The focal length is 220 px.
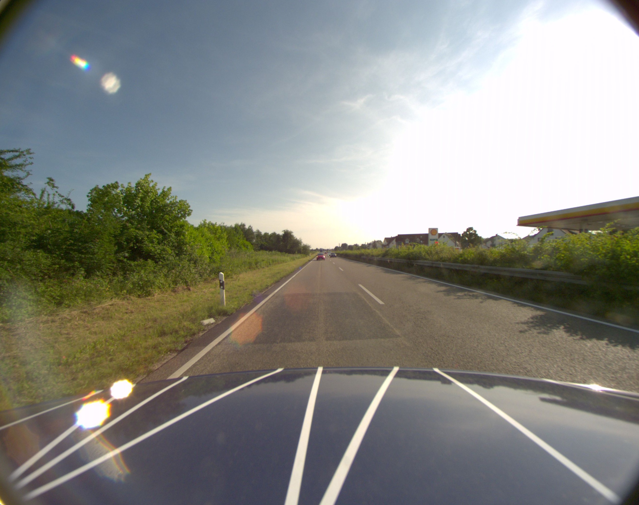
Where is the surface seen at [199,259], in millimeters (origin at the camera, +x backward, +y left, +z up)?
(-13647, 7370, -244)

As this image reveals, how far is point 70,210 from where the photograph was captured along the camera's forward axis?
8.20 meters

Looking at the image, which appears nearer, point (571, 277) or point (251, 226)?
point (571, 277)

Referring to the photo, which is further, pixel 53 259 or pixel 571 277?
pixel 53 259

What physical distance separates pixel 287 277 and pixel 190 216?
23.2 ft

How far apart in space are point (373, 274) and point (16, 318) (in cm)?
1457

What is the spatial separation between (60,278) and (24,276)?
153cm

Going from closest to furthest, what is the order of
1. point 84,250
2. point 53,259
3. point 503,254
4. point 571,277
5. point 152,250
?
point 571,277, point 53,259, point 84,250, point 503,254, point 152,250

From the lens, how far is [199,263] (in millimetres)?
13498

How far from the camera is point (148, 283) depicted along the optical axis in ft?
29.0

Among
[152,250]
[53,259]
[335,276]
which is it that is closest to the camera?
[53,259]

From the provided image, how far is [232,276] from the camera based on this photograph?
15705 mm

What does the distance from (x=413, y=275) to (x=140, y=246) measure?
50.9 feet

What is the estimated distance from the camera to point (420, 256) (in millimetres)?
15518

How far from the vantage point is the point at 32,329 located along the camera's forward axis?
17.3ft

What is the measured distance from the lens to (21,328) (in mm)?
5130

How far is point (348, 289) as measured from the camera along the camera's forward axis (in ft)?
32.0

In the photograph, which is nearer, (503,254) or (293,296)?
(293,296)

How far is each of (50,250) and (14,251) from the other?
2.39 meters

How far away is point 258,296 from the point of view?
8992 mm

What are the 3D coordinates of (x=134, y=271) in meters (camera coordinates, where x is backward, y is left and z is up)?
(-9.63, 8.00, -0.69)

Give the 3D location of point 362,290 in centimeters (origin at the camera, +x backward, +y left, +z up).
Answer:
(-946, -175, -148)

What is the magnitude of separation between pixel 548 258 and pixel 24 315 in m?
16.0
